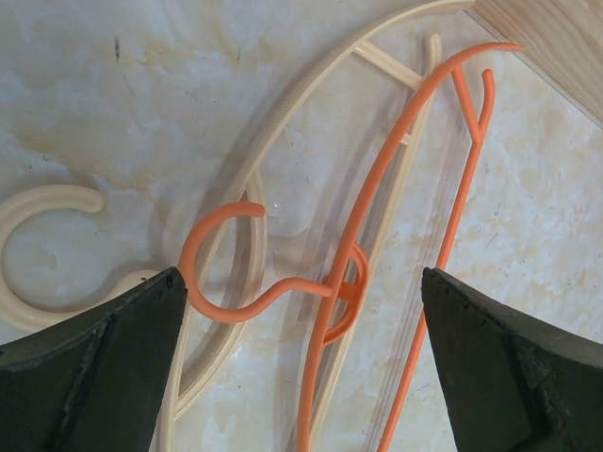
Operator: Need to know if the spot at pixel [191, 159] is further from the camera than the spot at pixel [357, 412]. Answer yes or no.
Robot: No
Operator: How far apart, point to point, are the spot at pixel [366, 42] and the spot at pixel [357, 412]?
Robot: Roughly 24.2 cm in a straight line.
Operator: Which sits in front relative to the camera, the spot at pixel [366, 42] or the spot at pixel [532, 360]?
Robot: The spot at pixel [532, 360], I think.
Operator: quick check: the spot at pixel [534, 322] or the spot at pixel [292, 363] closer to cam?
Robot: The spot at pixel [534, 322] is nearer the lens.
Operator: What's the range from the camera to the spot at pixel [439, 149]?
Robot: 28.3 cm from the camera.
